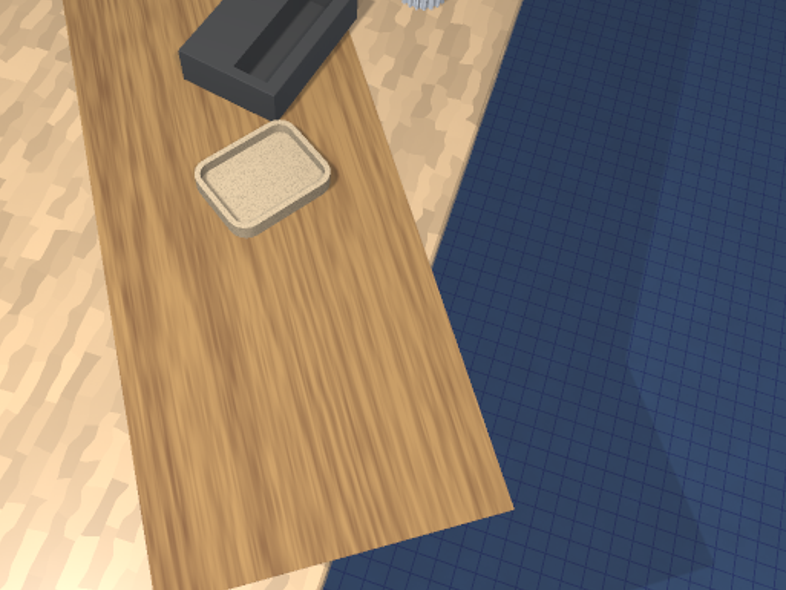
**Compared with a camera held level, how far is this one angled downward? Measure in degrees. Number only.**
64

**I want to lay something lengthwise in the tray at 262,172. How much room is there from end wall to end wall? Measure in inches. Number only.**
2.8

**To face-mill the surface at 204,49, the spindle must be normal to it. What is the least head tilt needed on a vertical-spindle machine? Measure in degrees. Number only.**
0

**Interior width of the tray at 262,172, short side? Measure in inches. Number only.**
2.1

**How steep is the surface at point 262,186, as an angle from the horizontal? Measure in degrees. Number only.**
0

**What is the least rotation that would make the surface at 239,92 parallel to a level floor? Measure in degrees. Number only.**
90

